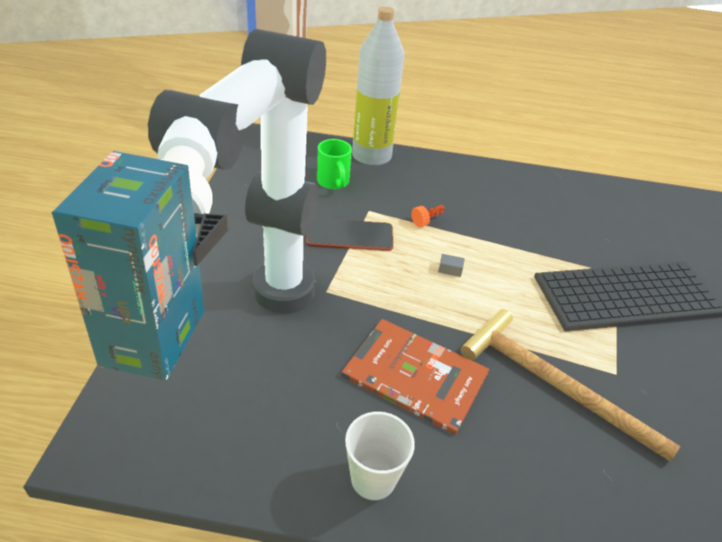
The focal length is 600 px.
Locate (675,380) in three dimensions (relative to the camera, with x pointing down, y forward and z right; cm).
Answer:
(16.8, 91.7, 48.1)

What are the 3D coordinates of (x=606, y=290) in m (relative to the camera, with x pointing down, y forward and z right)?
(0.033, 1.030, 0.422)

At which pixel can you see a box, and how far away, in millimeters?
[134,261], 444 millimeters

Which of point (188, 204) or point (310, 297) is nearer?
point (188, 204)

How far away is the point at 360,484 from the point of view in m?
0.718

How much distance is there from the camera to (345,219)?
1.133 m

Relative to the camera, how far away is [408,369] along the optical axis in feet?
2.890

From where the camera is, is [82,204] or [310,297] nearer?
[82,204]

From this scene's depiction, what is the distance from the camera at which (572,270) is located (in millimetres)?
1066

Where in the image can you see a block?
[451,265]

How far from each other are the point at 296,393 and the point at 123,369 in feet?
1.138

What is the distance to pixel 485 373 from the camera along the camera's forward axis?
88.7cm

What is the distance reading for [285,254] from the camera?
899mm

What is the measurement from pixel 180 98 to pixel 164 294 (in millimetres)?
283

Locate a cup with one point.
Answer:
(377,452)

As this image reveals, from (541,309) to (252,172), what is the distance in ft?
2.085

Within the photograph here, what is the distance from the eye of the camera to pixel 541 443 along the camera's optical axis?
82.0 centimetres

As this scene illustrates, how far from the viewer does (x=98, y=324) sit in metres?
0.500

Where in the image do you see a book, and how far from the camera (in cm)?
[417, 375], 87.5 cm

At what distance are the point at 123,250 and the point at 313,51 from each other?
38.3cm

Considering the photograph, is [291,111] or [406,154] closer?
[291,111]
